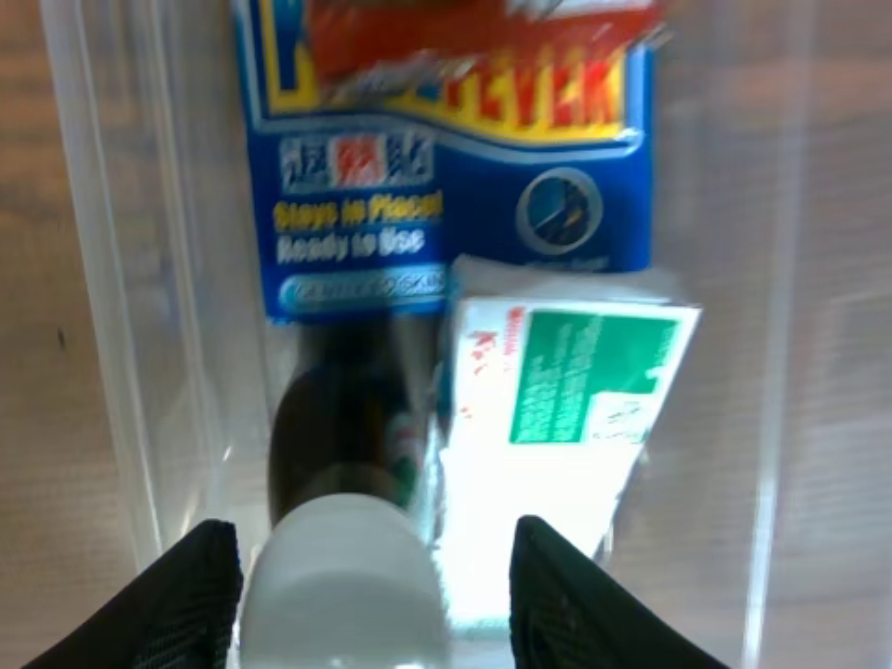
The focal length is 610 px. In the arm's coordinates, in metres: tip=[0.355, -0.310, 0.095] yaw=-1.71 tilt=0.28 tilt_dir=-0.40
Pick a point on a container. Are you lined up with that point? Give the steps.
Container: pixel (777, 549)
Where the gripper would land: (332, 382)
Error right in the image ≈ 0.159 m
Error up in the image ≈ -0.063 m
Image right, in the arm's axes = (cos(yaw), sin(yaw)) = (cos(-1.71), sin(-1.71)) = (-0.139, -0.990)
Image up, in the arm's axes = (-sin(yaw), cos(yaw)) = (0.990, -0.139)
Move = error right × image right + error up × image up = 0.159 × (-0.139, -0.990) + (-0.063) × (0.990, -0.139) = (-0.084, -0.149) m
Target = tip + move = (0.355, -0.310) + (-0.084, -0.149) = (0.271, -0.459) m
Length of the move = √((-0.084)² + (-0.149)²) = 0.171 m
Lined up (within 0.02 m)? 0.171 ≥ 0.02, so no
